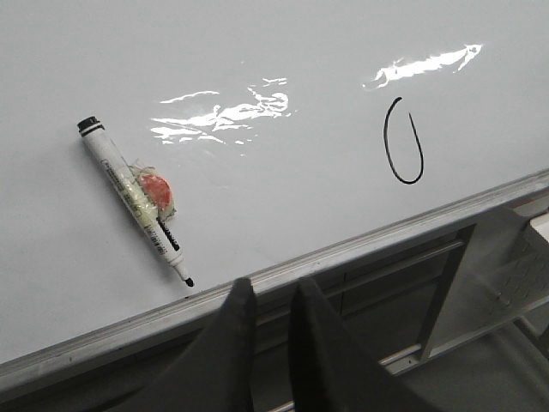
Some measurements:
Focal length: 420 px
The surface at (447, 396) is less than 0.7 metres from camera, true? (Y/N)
N

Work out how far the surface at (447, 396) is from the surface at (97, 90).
about 1.126 metres

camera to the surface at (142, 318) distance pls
about 0.323 metres

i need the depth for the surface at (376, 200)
about 0.376 metres

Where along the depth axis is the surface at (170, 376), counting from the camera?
about 0.069 metres

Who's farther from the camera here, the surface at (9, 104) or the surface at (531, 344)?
the surface at (531, 344)

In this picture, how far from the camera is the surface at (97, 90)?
about 0.297 metres

